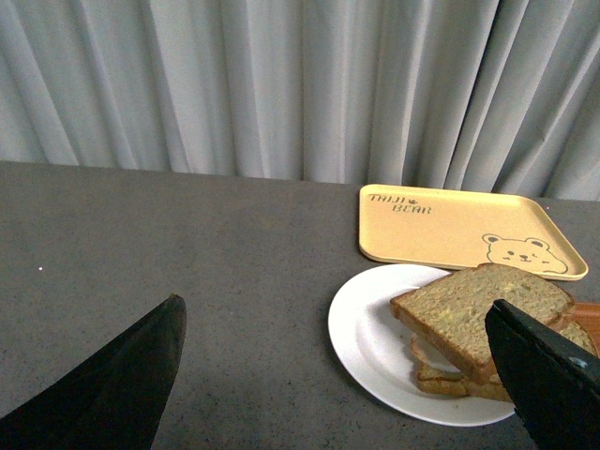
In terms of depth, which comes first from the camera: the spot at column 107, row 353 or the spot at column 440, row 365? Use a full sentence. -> Of the two, the spot at column 107, row 353 and the spot at column 440, row 365, the one nearest the camera is the spot at column 107, row 353.
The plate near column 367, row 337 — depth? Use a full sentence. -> Relative to the camera, the plate near column 367, row 337 sits at a depth of 39.5 cm.
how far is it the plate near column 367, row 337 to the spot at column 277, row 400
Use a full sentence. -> As the crow flies, the plate near column 367, row 337 to the spot at column 277, row 400 is 11.6 cm.
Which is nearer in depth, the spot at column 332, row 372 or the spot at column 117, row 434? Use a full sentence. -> Between the spot at column 117, row 434 and the spot at column 332, row 372, the nearer to the camera turns out to be the spot at column 117, row 434.
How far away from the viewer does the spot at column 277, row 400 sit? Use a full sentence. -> The scene depth at the spot at column 277, row 400 is 33.6 cm.
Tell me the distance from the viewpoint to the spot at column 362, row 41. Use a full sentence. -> The range from the camera to the spot at column 362, row 41 is 60.3 cm.
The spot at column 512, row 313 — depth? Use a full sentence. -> The spot at column 512, row 313 is at a depth of 9.0 cm.
